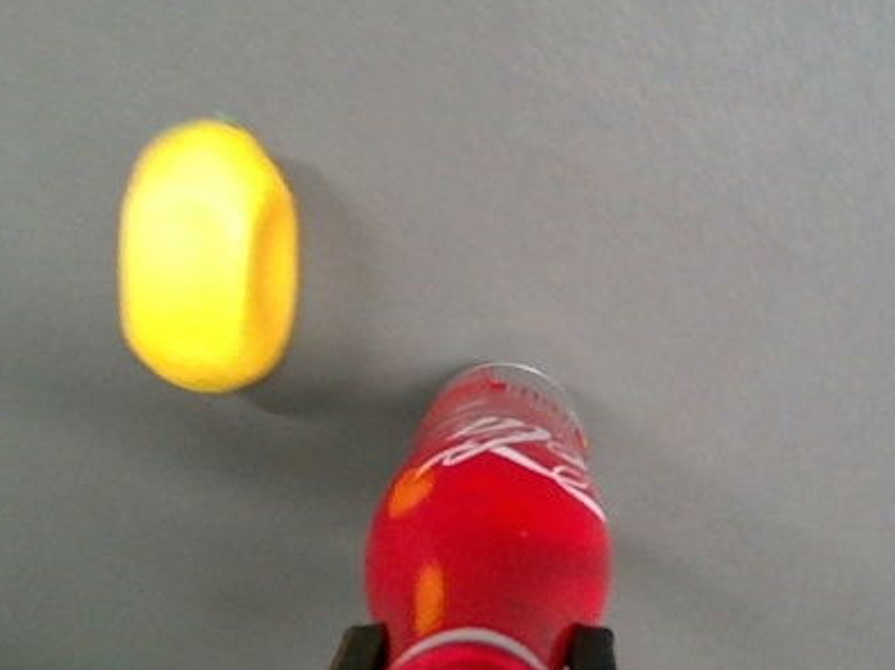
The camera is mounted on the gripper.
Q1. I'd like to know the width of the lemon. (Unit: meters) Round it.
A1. 0.05

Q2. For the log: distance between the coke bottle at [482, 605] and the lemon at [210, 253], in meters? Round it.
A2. 0.15

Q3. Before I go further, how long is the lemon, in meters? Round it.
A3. 0.08

